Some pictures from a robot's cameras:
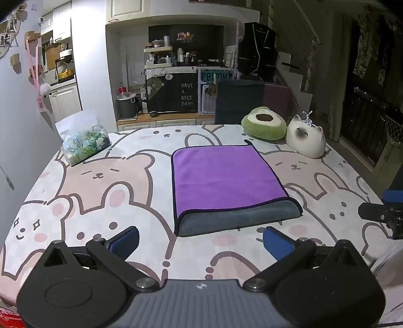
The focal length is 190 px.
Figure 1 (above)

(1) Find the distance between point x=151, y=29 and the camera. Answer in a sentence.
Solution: The depth is 1.69 m.
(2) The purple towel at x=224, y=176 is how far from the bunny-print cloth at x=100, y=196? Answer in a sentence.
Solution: It comes to 0.33 m.
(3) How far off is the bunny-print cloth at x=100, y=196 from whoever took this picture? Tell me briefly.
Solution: Roughly 0.44 m.
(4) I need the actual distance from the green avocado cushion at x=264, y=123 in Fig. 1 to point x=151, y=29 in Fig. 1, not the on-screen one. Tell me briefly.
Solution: Somewhere around 2.17 m.
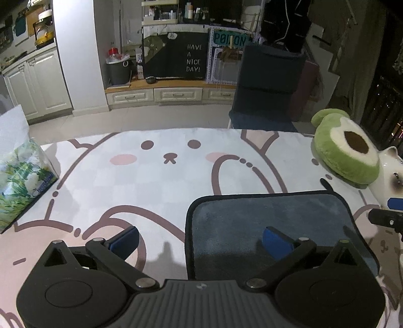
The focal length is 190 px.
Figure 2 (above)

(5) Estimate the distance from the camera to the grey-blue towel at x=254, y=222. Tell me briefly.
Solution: About 0.25 m from the camera.
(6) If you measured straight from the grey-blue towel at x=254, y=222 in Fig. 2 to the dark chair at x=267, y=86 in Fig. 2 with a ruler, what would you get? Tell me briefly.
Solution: Estimated: 0.91 m.
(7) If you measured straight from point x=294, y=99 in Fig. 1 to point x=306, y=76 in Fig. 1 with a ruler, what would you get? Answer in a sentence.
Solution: The distance is about 0.39 m.
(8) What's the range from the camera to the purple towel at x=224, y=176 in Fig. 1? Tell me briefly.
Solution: Maybe 0.50 m.
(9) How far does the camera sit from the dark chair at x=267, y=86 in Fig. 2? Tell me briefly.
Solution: Roughly 0.88 m from the viewpoint.
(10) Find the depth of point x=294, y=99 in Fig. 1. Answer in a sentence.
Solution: It's roughly 2.11 m from the lens.
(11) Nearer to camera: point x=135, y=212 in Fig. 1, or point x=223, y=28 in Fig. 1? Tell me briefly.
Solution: Point x=135, y=212 in Fig. 1, I think.
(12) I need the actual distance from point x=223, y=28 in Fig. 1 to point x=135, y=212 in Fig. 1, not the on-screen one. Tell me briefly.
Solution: ~2.50 m
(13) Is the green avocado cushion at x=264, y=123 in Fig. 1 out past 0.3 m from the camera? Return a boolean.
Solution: True
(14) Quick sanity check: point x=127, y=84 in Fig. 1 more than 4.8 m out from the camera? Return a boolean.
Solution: False
